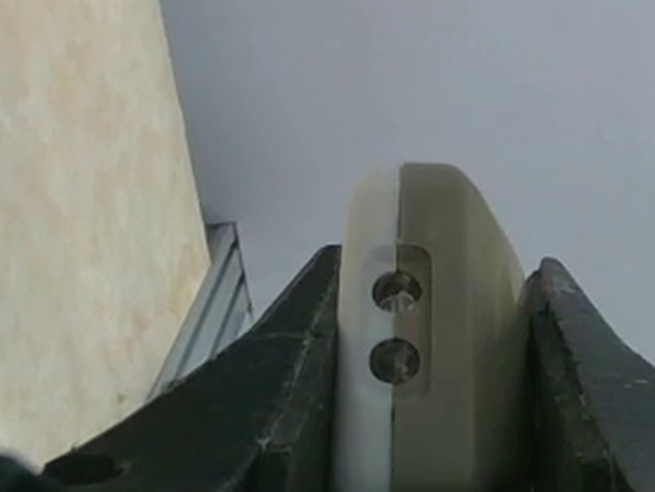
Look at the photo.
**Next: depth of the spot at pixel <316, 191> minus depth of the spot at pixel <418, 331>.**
Approximately 67.4cm

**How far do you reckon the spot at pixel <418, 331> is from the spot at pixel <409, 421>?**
Approximately 1.0cm

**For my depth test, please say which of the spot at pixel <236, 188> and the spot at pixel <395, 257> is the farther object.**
The spot at pixel <236, 188>

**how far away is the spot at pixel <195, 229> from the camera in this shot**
Approximately 71.4cm

